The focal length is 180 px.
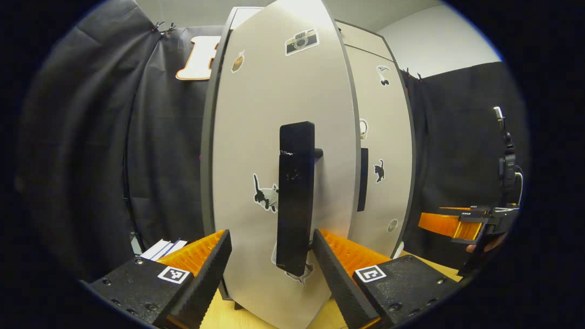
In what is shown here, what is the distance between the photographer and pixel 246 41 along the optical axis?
0.237 m

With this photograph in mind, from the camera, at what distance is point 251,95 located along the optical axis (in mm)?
213

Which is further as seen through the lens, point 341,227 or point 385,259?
point 341,227

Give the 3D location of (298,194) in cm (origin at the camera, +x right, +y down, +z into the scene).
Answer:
(0.5, 2.6, 13.0)

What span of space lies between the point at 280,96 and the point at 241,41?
0.216m

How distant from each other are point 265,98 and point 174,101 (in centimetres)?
57.2

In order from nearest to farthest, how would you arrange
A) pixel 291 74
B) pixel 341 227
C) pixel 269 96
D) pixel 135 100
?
pixel 341 227
pixel 291 74
pixel 269 96
pixel 135 100

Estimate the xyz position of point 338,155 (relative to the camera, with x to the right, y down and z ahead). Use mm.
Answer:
(39, -8, 140)

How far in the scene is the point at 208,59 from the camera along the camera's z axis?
1.783 feet

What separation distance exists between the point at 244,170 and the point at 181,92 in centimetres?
59.3

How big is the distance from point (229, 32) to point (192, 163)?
0.519 meters

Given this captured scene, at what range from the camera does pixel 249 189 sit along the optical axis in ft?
0.681

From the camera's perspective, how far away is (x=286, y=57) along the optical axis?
0.580 feet

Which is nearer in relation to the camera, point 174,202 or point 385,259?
point 385,259

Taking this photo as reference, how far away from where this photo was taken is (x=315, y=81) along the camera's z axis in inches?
6.04

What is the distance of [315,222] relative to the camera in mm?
150

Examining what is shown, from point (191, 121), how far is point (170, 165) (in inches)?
8.24

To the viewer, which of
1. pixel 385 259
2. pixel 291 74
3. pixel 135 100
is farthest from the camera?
pixel 135 100

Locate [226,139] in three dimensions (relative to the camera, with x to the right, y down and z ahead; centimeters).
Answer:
(-10.0, -4.4, 24.6)

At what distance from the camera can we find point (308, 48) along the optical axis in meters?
0.156

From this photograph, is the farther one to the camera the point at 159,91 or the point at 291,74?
the point at 159,91

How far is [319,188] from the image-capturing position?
0.494 ft

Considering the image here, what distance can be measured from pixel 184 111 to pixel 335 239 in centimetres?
68.0
